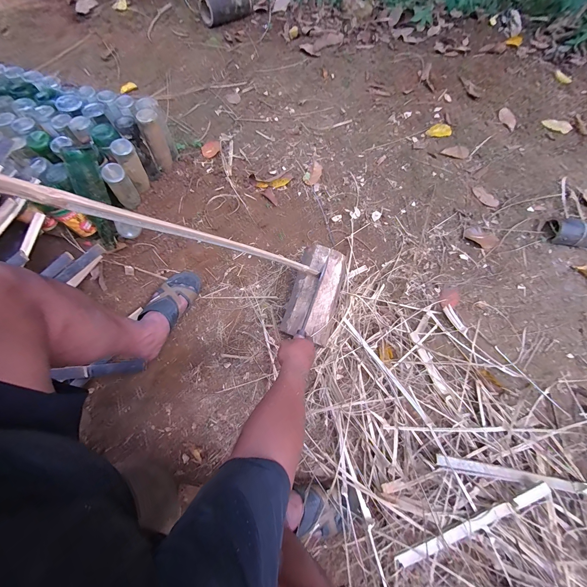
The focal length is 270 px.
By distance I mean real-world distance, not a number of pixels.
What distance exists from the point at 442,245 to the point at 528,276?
0.293 metres

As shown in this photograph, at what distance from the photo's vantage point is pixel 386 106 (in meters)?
1.128

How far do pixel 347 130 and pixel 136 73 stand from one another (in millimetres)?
927

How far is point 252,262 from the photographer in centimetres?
86.2

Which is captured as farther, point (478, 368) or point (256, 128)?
point (256, 128)

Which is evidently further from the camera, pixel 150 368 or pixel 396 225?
pixel 396 225

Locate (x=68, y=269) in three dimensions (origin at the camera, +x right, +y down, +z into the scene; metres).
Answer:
(-0.551, -0.059, 0.654)

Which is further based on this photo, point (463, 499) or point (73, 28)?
point (73, 28)

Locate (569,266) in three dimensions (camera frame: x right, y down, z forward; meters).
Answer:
(0.939, -0.092, 0.907)

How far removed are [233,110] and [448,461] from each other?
4.541ft

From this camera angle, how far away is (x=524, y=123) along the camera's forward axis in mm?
1134

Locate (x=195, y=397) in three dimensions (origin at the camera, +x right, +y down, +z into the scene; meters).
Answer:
(-0.269, 0.286, 0.731)

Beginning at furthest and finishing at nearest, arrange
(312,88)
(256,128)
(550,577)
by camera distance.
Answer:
(312,88)
(256,128)
(550,577)

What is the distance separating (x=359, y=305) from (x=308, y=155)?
622mm

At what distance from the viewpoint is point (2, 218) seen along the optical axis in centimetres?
61.1

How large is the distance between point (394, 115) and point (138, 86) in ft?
3.471

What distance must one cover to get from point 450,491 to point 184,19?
6.911 feet

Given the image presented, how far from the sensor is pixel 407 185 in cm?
99.9

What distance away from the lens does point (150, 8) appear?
4.277 feet

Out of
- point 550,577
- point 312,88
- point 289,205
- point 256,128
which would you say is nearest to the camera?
point 550,577

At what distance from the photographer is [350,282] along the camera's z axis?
0.841 meters

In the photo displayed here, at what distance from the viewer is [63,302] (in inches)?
16.80

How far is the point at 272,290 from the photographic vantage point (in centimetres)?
83.6
